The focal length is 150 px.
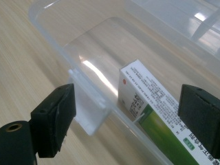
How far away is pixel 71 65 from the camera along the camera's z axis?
6.95 inches

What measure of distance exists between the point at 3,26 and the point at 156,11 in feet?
1.176

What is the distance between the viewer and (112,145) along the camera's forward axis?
22.9 centimetres

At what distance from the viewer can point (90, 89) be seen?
0.161 m

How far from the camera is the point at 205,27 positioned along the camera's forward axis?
0.338 metres

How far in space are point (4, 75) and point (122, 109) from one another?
0.231 meters

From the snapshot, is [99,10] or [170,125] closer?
[170,125]

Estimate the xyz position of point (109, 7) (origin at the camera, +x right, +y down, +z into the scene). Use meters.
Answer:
(-0.001, -0.184, 0.367)

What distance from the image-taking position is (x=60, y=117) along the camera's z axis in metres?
0.076

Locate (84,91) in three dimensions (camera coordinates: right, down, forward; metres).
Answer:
(-0.029, 0.011, 0.172)

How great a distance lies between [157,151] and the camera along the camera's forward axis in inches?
5.24

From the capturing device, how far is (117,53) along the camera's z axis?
30.6 centimetres

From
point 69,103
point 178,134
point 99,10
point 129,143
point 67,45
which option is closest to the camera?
point 69,103

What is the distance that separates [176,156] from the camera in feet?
0.509

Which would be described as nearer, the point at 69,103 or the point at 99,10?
the point at 69,103

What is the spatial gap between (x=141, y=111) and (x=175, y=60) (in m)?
0.169

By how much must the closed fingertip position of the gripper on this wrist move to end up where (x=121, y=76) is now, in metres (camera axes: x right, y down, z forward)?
(0.004, -0.014, 0.071)

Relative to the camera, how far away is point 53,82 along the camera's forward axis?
0.277 m

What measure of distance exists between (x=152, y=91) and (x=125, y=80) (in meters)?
0.034

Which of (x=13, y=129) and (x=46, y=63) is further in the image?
(x=46, y=63)

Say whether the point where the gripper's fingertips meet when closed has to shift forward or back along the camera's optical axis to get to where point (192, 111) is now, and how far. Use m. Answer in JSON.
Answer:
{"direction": "back", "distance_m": 0.028}

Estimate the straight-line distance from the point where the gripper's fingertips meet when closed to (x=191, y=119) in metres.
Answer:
0.047

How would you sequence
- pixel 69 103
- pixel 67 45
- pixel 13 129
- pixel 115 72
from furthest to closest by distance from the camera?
pixel 67 45 → pixel 115 72 → pixel 69 103 → pixel 13 129

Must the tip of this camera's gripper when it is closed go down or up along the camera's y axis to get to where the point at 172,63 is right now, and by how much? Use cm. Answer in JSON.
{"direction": "up", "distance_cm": 4.4}

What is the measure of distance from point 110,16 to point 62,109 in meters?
0.326

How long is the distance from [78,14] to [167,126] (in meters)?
0.325

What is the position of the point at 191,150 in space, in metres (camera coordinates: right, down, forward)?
(0.075, 0.063, 0.136)
